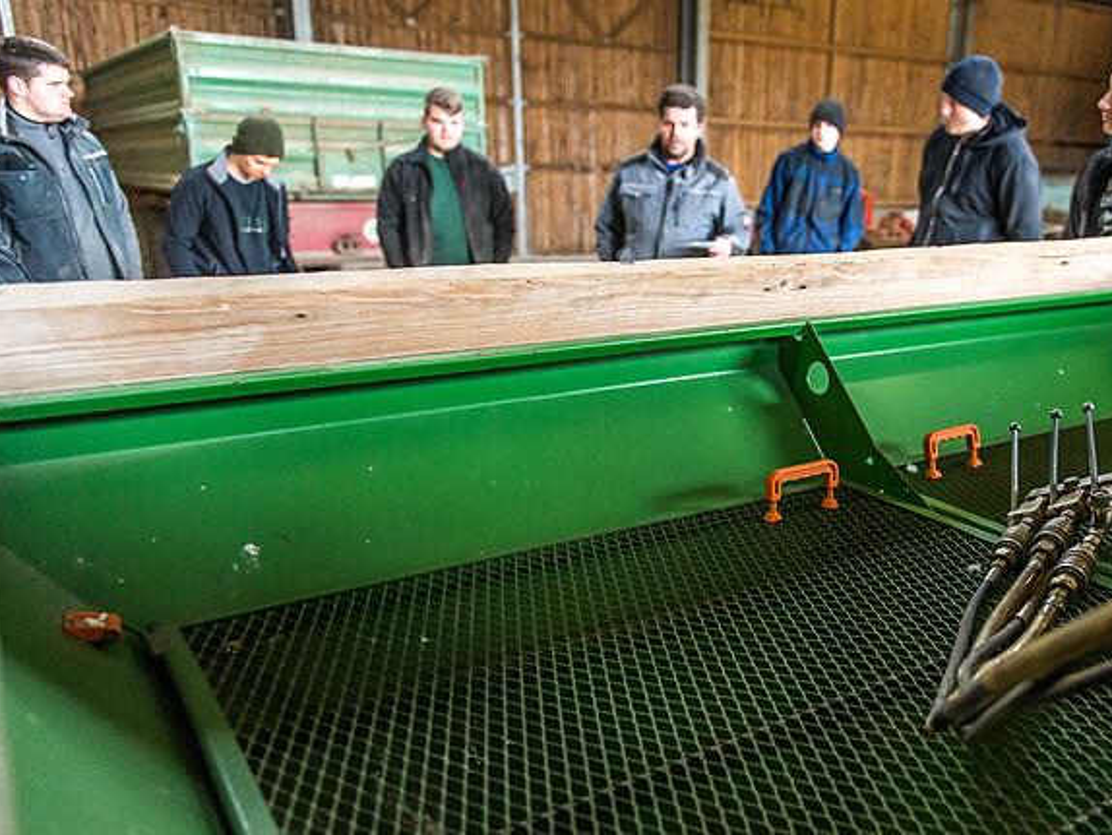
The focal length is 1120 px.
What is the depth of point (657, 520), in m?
1.70
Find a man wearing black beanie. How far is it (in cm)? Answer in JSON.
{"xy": [977, 165], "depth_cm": 371.1}
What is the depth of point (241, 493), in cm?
145.7
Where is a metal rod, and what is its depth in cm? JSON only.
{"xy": [1054, 456], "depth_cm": 165.7}
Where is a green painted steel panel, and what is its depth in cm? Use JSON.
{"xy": [380, 477], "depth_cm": 154.0}
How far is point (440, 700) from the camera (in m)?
1.29
